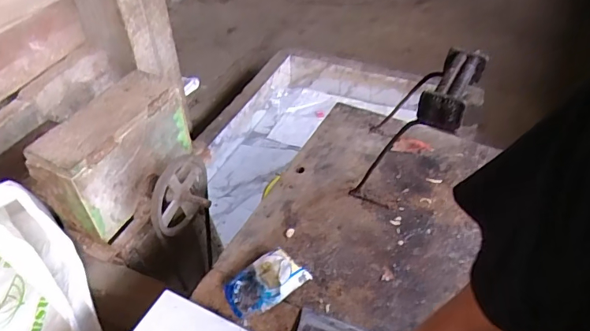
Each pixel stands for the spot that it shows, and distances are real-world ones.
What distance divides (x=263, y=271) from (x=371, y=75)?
73.45 inches

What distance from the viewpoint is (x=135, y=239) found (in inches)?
42.61

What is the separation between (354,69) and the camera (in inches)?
95.24

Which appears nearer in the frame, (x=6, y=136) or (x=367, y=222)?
(x=367, y=222)

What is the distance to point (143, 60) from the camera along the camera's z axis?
1949 mm

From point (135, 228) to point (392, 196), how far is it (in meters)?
0.613

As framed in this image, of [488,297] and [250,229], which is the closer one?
[488,297]

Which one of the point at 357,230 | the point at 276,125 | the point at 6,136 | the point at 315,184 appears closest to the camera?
the point at 357,230

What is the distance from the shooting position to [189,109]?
2.676m

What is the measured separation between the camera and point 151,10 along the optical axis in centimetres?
187.2

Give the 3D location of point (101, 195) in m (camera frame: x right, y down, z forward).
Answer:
(-0.425, 0.065, 0.990)

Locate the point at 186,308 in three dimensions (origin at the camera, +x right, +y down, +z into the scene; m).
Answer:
(-0.172, 0.227, 0.714)

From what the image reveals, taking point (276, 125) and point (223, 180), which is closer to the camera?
point (223, 180)

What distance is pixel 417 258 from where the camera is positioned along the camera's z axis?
30.74 inches

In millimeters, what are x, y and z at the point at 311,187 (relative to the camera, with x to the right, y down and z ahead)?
(33, 45, 930)

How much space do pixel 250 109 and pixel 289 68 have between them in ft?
1.290

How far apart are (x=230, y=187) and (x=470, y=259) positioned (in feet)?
4.826

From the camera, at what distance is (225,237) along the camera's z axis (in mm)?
1939

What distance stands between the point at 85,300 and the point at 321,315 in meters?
0.548

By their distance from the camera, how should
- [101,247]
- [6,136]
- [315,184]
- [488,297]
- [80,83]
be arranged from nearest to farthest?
[488,297], [315,184], [101,247], [6,136], [80,83]

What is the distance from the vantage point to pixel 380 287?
0.746 meters

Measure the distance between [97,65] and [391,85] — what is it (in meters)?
1.420

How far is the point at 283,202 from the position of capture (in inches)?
35.23
